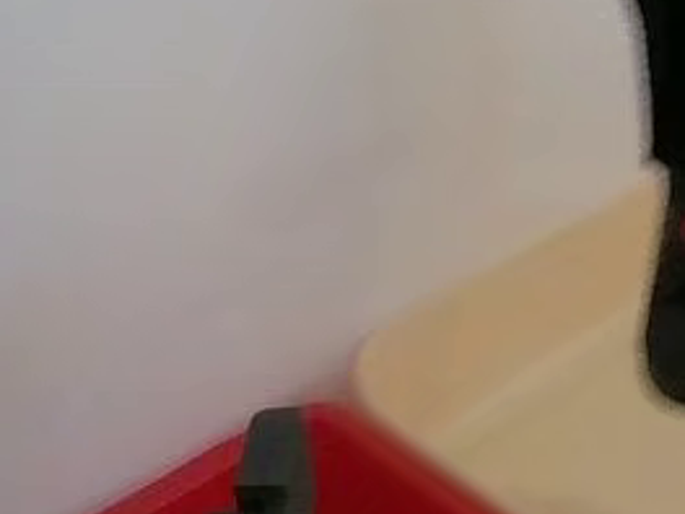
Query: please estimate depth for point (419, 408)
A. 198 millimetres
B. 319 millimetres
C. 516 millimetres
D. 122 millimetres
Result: C
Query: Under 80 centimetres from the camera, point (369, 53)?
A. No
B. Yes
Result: B
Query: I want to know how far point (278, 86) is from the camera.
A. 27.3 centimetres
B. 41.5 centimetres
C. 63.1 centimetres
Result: B
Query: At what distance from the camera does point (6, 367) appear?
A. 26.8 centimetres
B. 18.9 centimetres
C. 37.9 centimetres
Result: C
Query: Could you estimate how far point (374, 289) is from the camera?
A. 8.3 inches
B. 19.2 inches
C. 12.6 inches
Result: B
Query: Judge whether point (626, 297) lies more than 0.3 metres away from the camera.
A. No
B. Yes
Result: B
